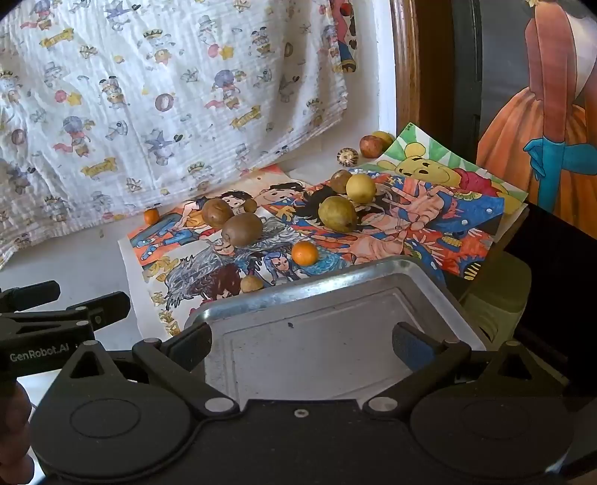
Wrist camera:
Work out how far pixel <440, 235> is from pixel <416, 161>. (Unit: centimetres) -> 32.1 centimeters
From this vantage point, how far off is pixel <416, 161>, in centimetres? -> 63.6 centimeters
Check if pixel <250, 380> is closer to camera than pixel <475, 113>. -> yep
In this image, which is closer: pixel <440, 235> or pixel <113, 216>? -> pixel <440, 235>
Is the distance from the camera to pixel <150, 113> smaller than the distance from the camera to pixel <500, 382>? -> nope
How far is pixel <150, 113> located from pixel <250, 380>, in centimetres? -> 46.3 centimeters
I want to know how far pixel <500, 382> is from pixel <475, 113>. (Unit: centimetres) -> 90.5 centimeters
